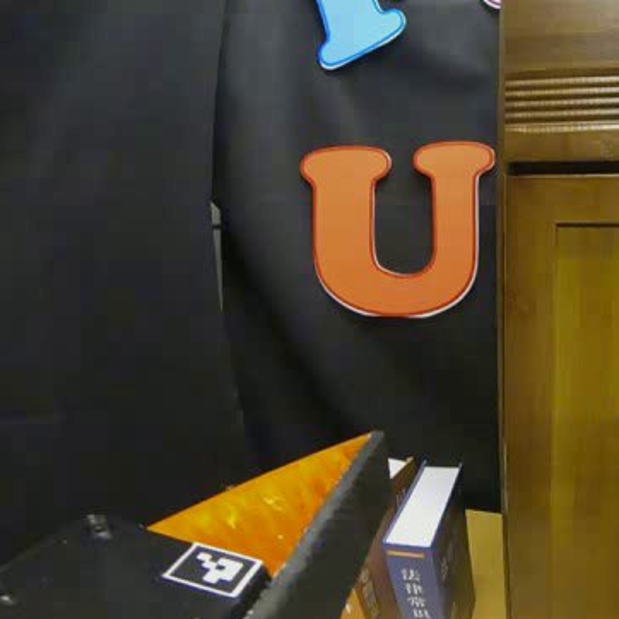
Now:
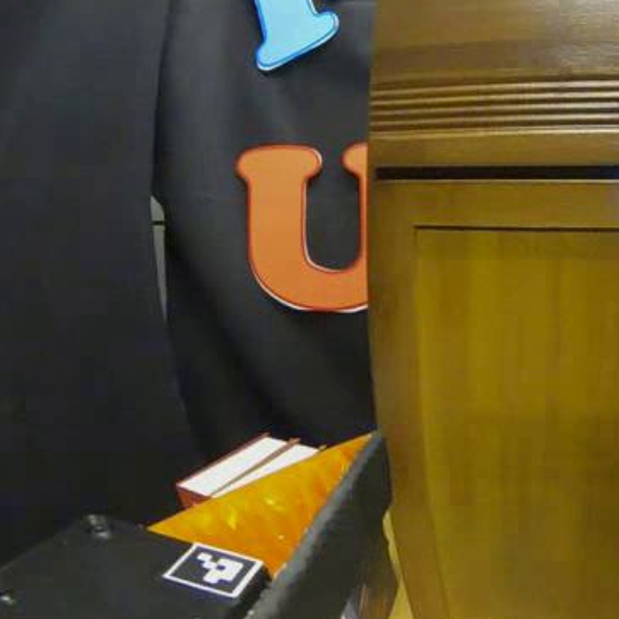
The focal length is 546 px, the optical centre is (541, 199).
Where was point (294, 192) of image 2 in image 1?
[362, 194]
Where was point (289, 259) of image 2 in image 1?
[357, 263]
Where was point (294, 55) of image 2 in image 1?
[359, 54]
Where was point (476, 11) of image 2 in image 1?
[611, 0]
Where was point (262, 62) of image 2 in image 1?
[325, 61]
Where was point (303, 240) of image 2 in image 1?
[371, 243]
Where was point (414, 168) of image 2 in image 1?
[557, 162]
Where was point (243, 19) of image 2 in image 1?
[304, 17]
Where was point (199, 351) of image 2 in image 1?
[258, 358]
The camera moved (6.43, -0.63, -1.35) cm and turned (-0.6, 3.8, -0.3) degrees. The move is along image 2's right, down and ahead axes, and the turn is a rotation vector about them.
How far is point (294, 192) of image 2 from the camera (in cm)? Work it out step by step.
Same point in image 1: (362, 194)
Lens distortion: too large to triangulate
Estimated depth: about 79.4 cm
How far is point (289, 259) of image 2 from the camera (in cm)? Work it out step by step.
Same point in image 1: (357, 263)
Lens distortion: too large to triangulate
Estimated depth: about 79.6 cm
